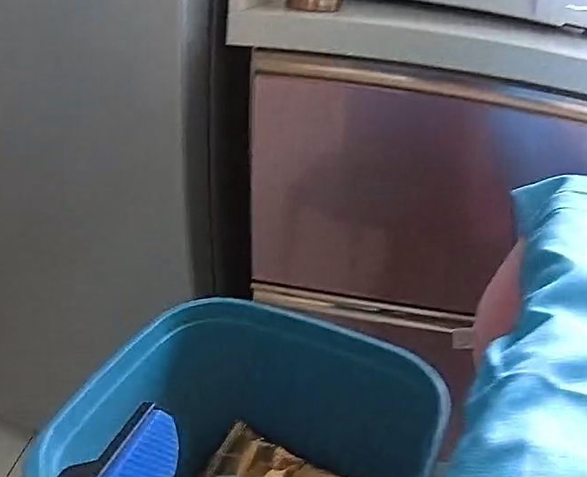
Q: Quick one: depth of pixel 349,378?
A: That's 13.1in.
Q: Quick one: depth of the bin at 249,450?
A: That's 14.6in.
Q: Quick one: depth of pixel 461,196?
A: That's 25.1in.
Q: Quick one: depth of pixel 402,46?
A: That's 22.4in.
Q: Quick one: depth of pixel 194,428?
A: That's 14.7in.
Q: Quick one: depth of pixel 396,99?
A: That's 23.7in.
